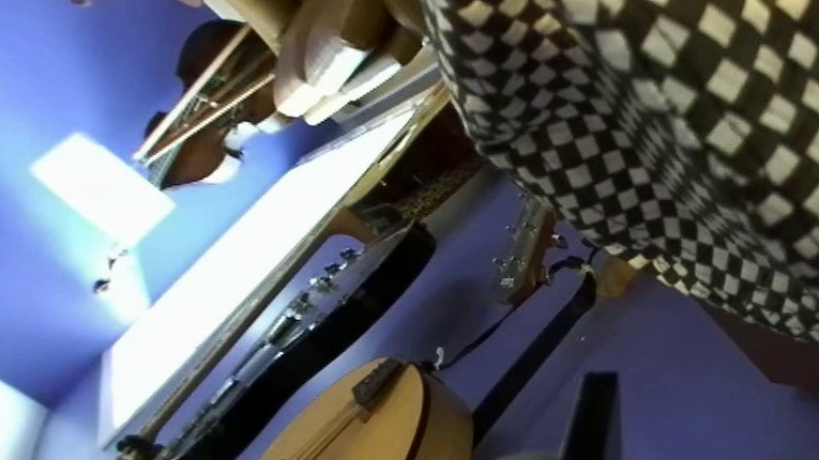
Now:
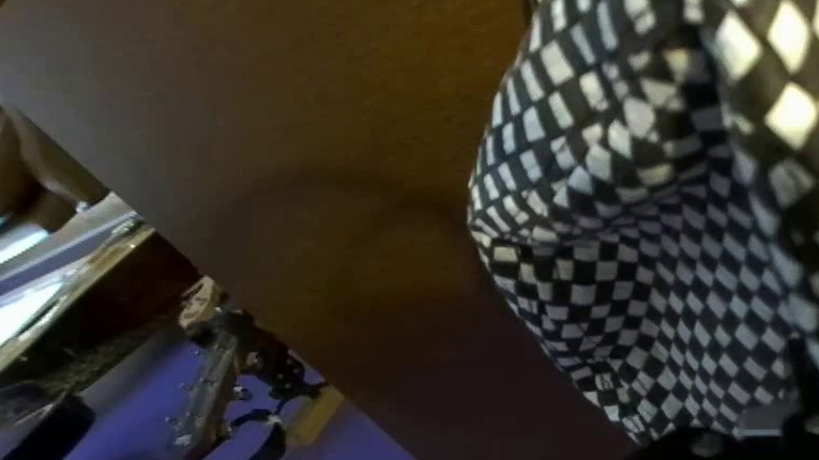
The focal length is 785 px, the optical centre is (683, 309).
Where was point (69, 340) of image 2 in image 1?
[417, 168]
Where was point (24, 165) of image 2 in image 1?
[382, 0]
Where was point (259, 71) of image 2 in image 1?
out of view
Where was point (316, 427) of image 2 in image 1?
[623, 280]
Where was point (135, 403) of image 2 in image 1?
[468, 232]
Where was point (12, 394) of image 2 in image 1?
[376, 214]
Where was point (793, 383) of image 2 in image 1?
moved
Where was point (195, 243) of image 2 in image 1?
hidden
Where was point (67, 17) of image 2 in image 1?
out of view
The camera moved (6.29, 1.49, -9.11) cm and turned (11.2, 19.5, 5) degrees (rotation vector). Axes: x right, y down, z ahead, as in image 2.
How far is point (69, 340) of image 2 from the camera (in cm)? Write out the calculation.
Same point in image 1: (417, 168)
Lens distortion: small
With the camera's turn undone = (417, 168) rotated by (-11.2, -19.5, -5) degrees = (64, 353)
Parallax in y = 353 - 340 = 13 px
Pixels from centre = 353 - 309 = 44 px
Depth = (focal length * move down - pixels from centre * move ahead) / parallax = (785 * 1.49 - 44 * (-9.11)) / 13 = (1169.65 - (-400.84)) / 13 = 1570.49 / 13 = 120.8 cm
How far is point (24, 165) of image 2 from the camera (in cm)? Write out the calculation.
Same point in image 1: (382, 0)
Lens distortion: small
With the camera's turn undone = (382, 0) rotated by (-11.2, -19.5, -5) degrees = (20, 164)
Parallax in x = 20 - 24 = -4 px, too small to triangulate
Depth: about 195.1 cm
